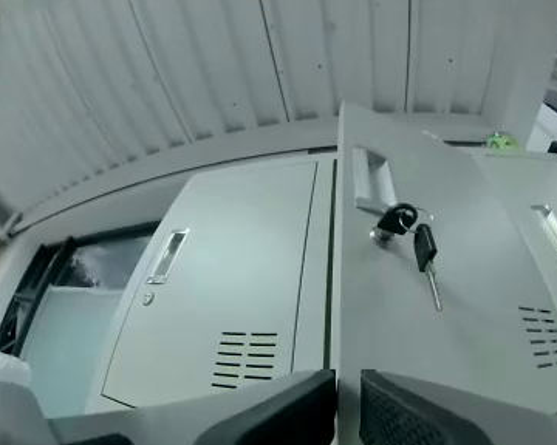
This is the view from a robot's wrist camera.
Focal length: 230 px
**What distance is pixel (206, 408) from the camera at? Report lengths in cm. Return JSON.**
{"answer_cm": 6.3}

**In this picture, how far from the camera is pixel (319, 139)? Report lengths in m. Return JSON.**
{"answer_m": 1.333}

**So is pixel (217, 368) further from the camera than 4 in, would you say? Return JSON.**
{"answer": true}

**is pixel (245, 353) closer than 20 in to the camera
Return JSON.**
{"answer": true}

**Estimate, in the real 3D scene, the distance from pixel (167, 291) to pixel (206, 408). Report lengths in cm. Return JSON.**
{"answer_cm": 28.9}

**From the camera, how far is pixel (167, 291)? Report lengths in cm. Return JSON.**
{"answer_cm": 31.8}

